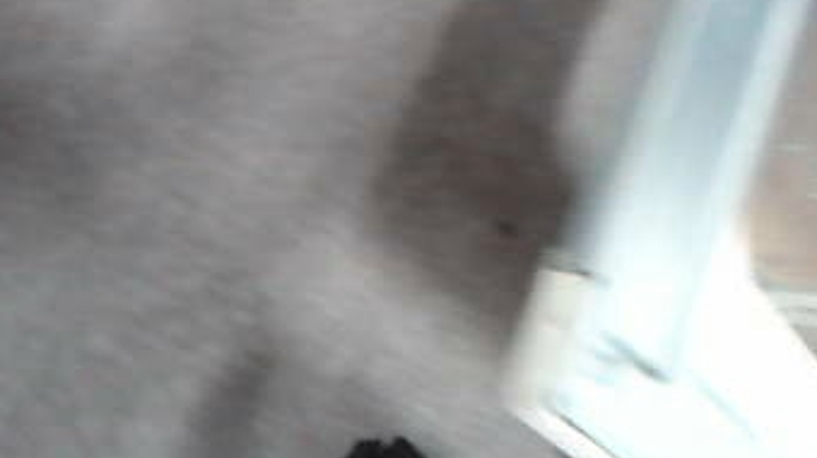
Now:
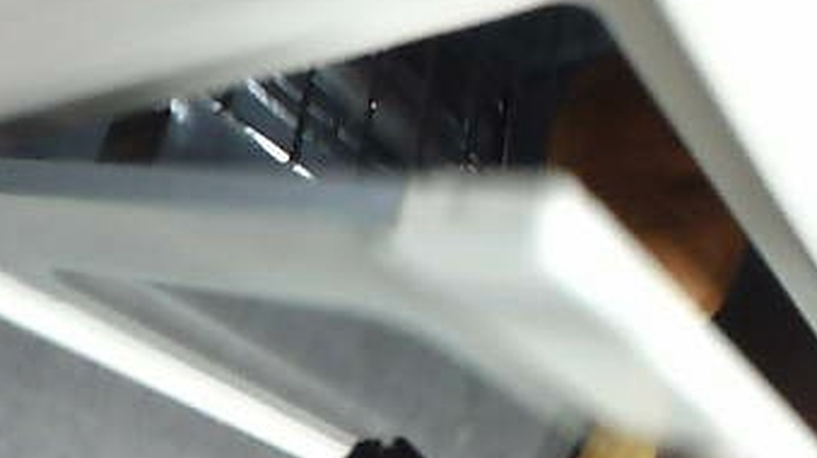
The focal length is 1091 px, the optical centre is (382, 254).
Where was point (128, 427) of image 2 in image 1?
out of view
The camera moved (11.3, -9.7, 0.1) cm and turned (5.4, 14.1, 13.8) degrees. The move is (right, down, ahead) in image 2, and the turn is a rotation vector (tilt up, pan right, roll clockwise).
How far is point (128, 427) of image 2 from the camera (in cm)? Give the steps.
In image 1: out of view, so can't triangulate
Depth ≈ 32.0 cm
